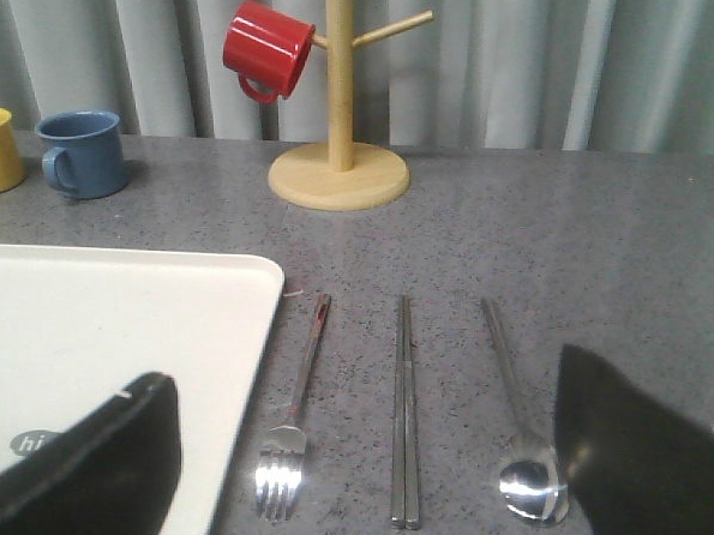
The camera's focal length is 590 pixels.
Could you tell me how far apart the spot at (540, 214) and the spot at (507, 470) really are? About 30.2 cm apart.
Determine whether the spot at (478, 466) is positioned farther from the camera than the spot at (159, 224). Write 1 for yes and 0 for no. 0
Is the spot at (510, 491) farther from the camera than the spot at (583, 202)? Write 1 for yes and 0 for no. 0
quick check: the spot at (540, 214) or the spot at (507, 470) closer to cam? Closer: the spot at (507, 470)
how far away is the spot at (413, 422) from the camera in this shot About 35.3 cm.
